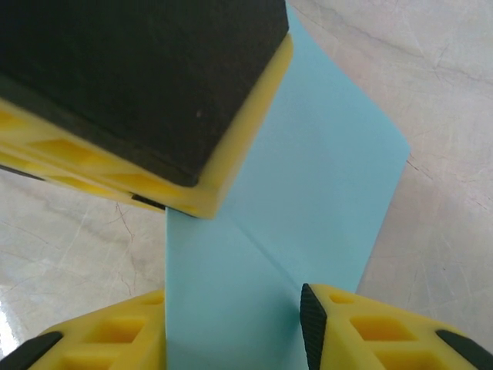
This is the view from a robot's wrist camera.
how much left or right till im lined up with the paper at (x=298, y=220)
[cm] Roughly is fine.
2 to the right
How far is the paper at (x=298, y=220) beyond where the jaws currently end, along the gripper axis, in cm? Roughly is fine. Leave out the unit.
3
